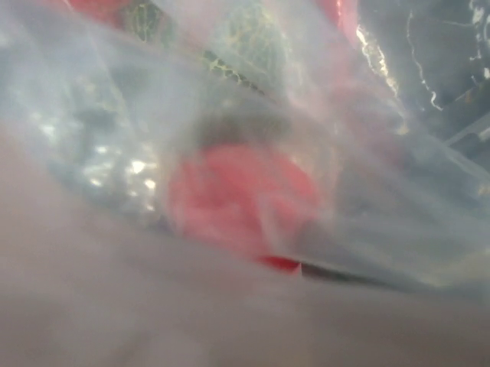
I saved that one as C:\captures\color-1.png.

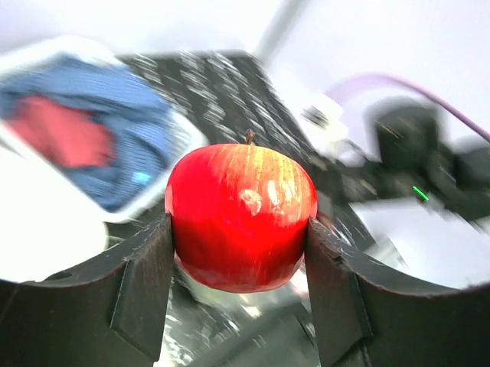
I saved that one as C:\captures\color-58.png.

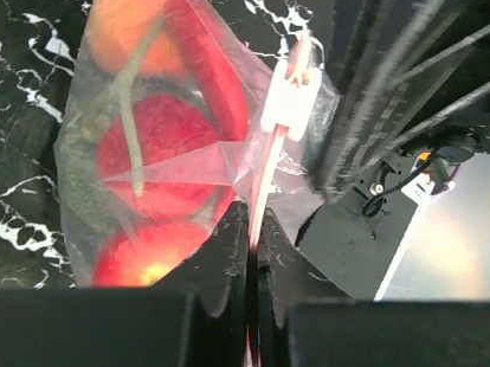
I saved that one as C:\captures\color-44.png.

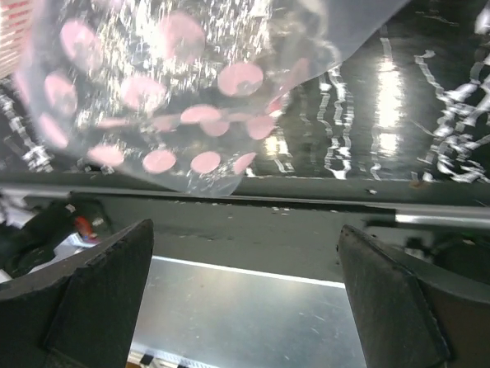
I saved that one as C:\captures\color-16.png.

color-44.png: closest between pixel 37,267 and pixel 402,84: pixel 402,84
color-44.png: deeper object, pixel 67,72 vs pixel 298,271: pixel 67,72
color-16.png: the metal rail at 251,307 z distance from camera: 54 centimeters
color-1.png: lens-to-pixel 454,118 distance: 27 centimeters
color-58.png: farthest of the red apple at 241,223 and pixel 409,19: pixel 409,19
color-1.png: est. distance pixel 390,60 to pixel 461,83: 7 centimeters
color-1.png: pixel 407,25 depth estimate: 24 centimeters
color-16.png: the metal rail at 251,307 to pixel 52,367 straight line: 50 centimeters
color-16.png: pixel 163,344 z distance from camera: 75 centimeters
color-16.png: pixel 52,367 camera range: 7 centimeters
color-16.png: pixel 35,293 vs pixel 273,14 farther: pixel 273,14
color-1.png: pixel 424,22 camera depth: 24 centimeters
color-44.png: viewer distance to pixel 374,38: 11 centimeters
